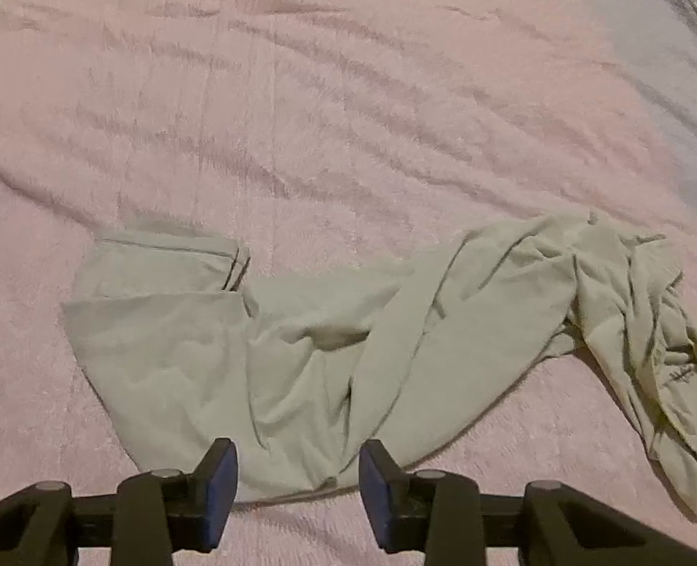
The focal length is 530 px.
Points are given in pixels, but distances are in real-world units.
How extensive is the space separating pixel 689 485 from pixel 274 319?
337 millimetres

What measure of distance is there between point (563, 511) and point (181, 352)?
1.037ft

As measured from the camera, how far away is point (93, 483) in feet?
0.997

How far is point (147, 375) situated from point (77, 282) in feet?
0.343

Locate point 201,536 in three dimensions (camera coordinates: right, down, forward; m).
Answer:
(-0.028, 0.049, 0.090)

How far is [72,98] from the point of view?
1.563 feet

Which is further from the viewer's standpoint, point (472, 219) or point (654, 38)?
point (654, 38)

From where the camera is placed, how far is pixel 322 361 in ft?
1.186

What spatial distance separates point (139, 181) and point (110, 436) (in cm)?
22.3

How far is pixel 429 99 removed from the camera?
497 millimetres

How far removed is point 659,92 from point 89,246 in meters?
0.654

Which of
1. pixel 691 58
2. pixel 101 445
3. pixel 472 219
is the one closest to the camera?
pixel 101 445

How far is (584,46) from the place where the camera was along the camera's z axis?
0.569 metres

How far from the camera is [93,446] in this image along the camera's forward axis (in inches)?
12.52

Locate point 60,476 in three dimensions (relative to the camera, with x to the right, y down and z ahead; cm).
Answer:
(-19.7, 13.0, 30.4)

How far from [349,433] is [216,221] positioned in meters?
0.202

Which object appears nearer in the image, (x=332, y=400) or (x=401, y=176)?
(x=332, y=400)

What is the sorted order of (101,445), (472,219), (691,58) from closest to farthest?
(101,445), (472,219), (691,58)

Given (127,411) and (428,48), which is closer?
(127,411)

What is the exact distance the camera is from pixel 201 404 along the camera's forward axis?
1.119ft

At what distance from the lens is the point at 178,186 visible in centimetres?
42.9

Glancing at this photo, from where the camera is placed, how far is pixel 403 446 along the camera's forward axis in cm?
32.5

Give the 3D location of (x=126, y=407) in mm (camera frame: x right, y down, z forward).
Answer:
(-153, 84, 333)
